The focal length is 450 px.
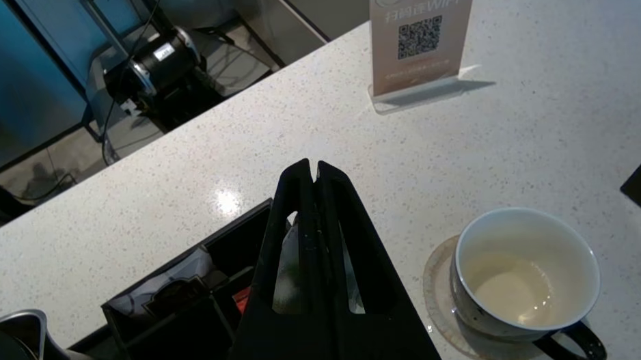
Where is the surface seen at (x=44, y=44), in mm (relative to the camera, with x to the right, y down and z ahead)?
(-907, -446, 1382)

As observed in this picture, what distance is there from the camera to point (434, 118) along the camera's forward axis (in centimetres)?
51.6

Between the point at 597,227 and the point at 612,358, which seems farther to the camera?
the point at 597,227

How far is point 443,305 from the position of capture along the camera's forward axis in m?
0.404

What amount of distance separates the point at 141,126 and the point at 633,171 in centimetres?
120.4

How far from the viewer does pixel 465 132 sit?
19.74 inches

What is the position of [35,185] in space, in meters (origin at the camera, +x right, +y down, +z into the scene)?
(-1.022, 0.017, 1.488)

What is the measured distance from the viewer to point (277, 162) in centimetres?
50.4

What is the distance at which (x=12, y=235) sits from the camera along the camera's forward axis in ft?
1.586

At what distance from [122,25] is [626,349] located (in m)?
1.484

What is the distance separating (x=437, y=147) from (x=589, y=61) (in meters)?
0.205

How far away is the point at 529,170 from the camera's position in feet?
1.539

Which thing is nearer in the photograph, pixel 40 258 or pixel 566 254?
pixel 566 254

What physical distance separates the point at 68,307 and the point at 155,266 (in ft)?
0.327

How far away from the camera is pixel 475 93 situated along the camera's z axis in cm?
52.7

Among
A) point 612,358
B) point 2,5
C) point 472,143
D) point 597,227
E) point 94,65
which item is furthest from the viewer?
point 94,65

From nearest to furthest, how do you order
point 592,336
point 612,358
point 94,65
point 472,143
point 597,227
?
1. point 592,336
2. point 612,358
3. point 597,227
4. point 472,143
5. point 94,65

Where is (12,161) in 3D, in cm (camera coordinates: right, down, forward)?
(-116.1, -7.2, 156.0)

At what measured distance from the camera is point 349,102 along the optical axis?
0.540 metres

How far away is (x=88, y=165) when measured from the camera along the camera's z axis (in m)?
1.482

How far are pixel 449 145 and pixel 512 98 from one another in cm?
9.5

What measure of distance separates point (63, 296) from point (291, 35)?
1113mm

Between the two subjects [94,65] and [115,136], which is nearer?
[115,136]
